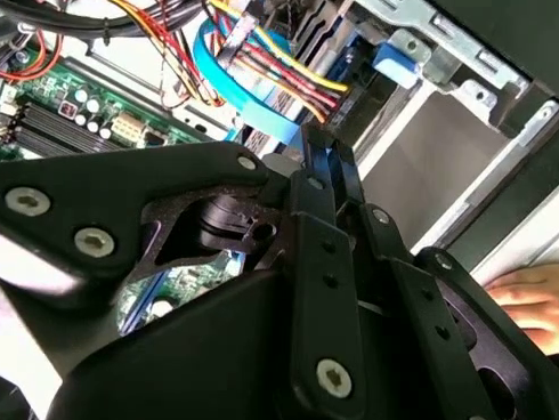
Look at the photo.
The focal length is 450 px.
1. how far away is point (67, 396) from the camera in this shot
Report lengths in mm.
57 millimetres, roughly.
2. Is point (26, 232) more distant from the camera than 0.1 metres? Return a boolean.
false
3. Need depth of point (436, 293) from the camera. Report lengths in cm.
Point (436, 293) sits about 9.6 centimetres away.
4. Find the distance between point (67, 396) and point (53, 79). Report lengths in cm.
approx 30.3 centimetres
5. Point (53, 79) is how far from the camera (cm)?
I'd say 30.7 centimetres.
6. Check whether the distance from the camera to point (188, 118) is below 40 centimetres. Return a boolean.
true
